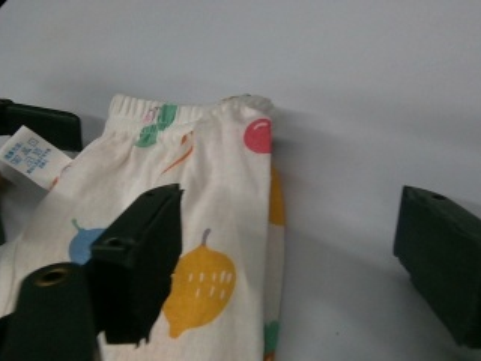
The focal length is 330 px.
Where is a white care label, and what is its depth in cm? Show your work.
Pixel: (30, 158)
Edge pixels: (23, 173), (45, 141)
Apparent span = sqrt((45 - 23)**2 + (173 - 141)**2) = 39 px
Physical span ~ 2.0 cm
Depth = focal length * physical span / apparent span = 330 * 2.0 / 39 = 16.9 cm
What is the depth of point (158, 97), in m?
0.210
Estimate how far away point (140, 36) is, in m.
0.260
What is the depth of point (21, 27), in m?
0.383
